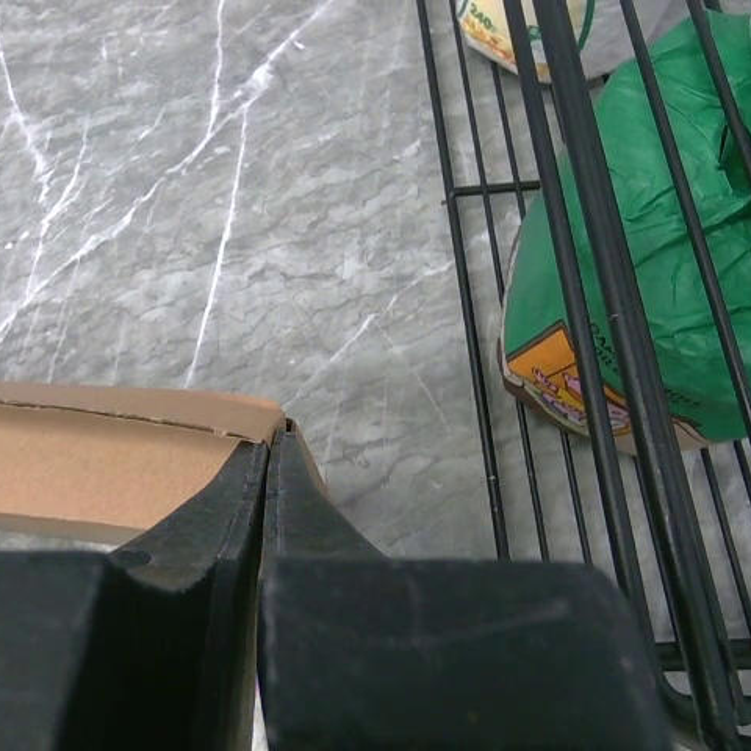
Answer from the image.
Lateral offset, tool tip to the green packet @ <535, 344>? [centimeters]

Right: 9.1 cm.

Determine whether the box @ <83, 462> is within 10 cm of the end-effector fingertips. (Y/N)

Y.

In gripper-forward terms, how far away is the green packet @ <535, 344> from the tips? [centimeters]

About 6.5 cm.

